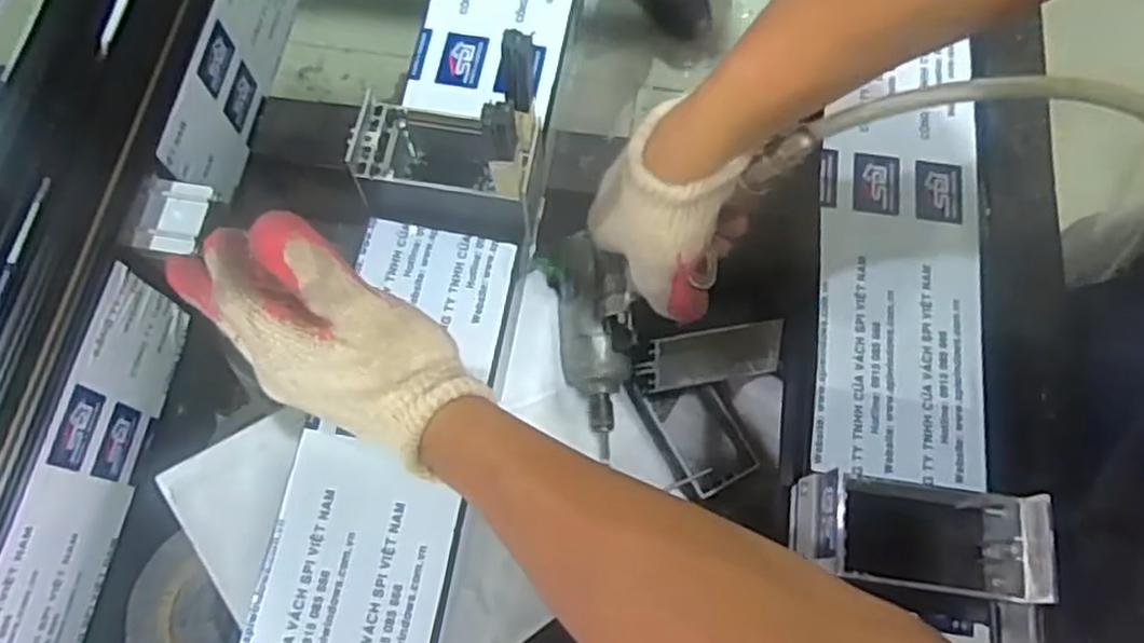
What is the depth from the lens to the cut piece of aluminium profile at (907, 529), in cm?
40.9
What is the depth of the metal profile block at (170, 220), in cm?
45.5
